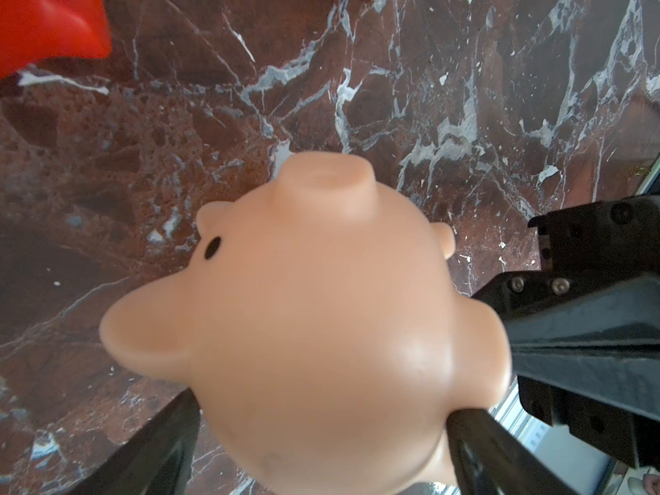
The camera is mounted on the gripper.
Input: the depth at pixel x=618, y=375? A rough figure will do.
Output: approximately 4 in
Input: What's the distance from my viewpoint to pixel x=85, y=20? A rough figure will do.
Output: approximately 3 in
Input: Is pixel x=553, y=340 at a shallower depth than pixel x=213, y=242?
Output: no
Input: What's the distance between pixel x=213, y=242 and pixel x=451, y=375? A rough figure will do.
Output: approximately 3 in
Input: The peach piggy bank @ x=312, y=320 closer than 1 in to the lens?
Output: no
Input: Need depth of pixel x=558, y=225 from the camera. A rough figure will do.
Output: approximately 6 in
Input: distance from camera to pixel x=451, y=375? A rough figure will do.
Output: approximately 3 in
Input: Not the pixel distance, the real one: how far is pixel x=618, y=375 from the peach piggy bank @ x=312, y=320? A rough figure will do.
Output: approximately 4 in
